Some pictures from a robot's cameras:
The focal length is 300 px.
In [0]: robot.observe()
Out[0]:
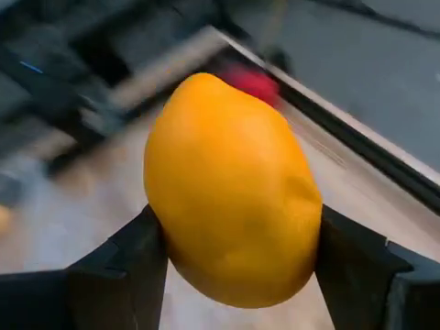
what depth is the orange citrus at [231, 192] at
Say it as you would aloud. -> Eight centimetres.
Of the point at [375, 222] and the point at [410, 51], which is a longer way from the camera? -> The point at [410, 51].
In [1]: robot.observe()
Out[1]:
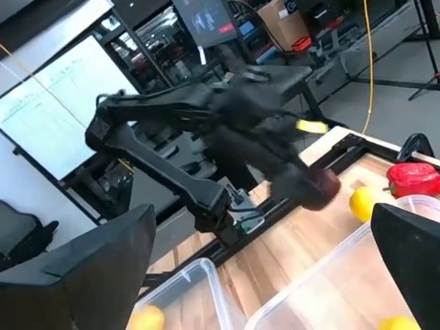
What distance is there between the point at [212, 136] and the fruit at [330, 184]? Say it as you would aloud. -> Twenty centimetres.
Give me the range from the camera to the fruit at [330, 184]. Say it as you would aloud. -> Forty-seven centimetres.
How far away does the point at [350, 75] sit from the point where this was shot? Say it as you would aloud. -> Three hundred twelve centimetres.
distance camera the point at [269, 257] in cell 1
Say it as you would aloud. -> Fifty-nine centimetres.
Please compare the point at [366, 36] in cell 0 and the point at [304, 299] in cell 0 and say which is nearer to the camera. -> The point at [304, 299] in cell 0.
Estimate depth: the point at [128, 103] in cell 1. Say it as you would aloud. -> Fifty-two centimetres.
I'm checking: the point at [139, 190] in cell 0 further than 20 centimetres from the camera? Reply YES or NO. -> YES.
